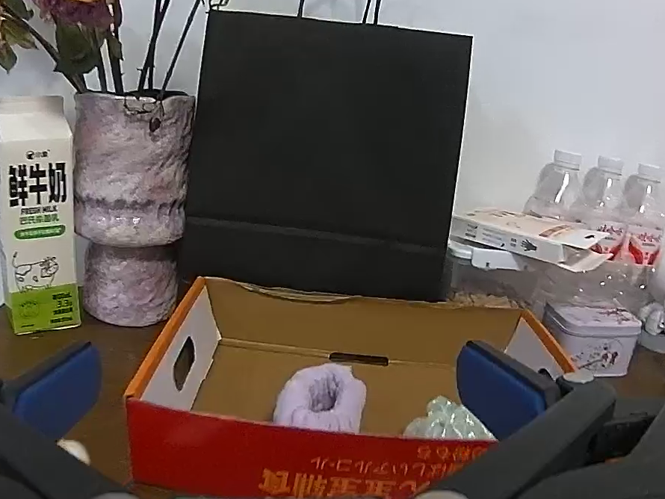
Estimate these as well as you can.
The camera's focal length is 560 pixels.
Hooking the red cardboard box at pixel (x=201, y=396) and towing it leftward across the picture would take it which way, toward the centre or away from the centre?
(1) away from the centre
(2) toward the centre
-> (1) away from the centre
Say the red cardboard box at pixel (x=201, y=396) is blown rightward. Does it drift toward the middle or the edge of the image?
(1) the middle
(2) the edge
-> (1) the middle
